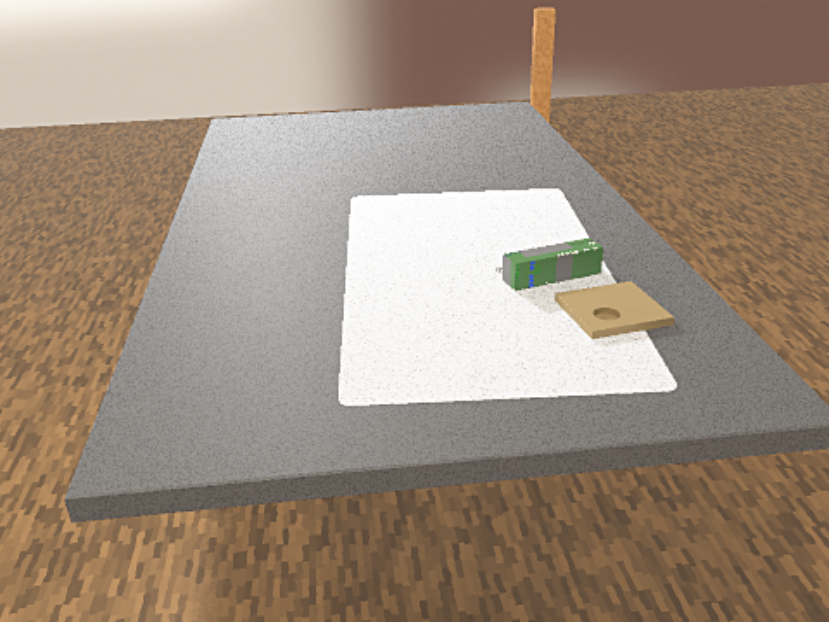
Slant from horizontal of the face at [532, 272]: 90 degrees
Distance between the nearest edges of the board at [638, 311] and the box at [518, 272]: 40 mm
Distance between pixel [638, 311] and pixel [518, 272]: 148 mm
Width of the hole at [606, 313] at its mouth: 30 mm
